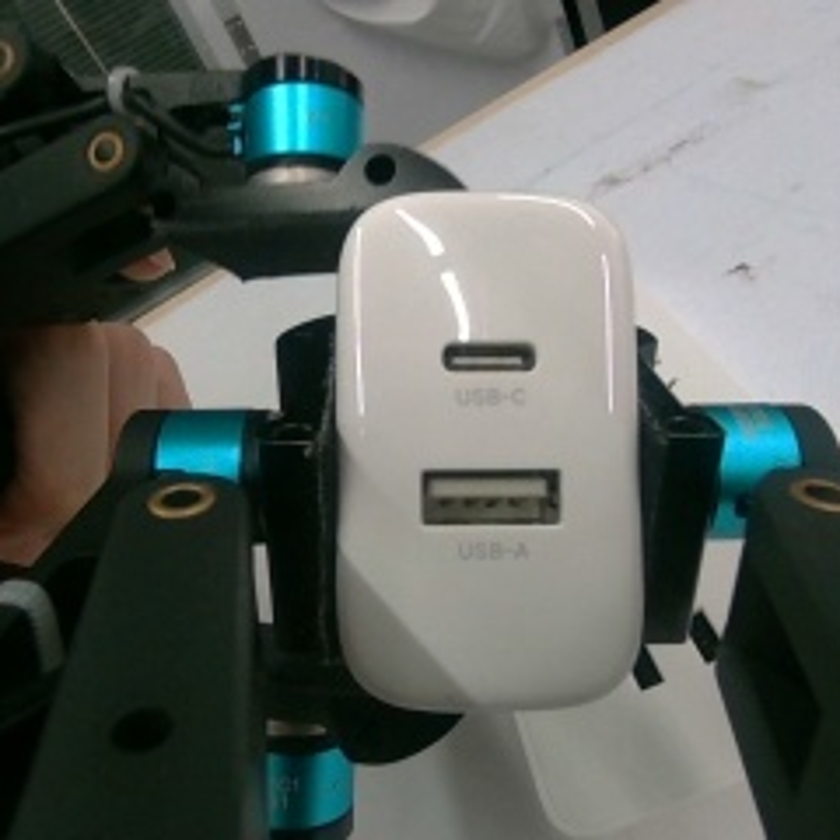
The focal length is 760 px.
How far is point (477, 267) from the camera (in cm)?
8.6
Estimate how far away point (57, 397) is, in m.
0.137
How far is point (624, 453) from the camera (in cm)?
8.5
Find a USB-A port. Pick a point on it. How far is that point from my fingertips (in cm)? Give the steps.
Where the fingertips would meet: pixel (458, 463), depth: about 11.2 cm
USB-A port: pixel (474, 498), depth: about 8.4 cm
Ahead = object depth - fingertip depth = 8.4 - 11.2 = -2.8 cm
Right of the fingertips: about 0.0 cm
Down from the fingertips: about 0.2 cm
Total distance = sqrt(ahead^2 + right^2 + down^2) = sqrt((-2.8)^2 + 0.0^2 + 0.2^2) = 2.8 cm
